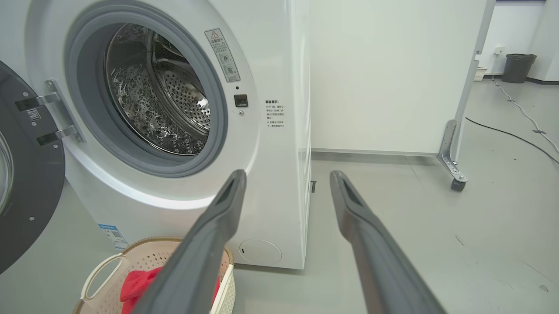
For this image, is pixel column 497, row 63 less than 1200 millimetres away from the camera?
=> No.
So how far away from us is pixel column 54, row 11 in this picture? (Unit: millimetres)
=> 311
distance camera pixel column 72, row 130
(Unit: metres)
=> 0.413
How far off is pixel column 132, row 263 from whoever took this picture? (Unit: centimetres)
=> 47.1
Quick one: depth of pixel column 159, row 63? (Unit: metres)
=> 0.655
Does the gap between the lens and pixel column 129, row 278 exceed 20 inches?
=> No.
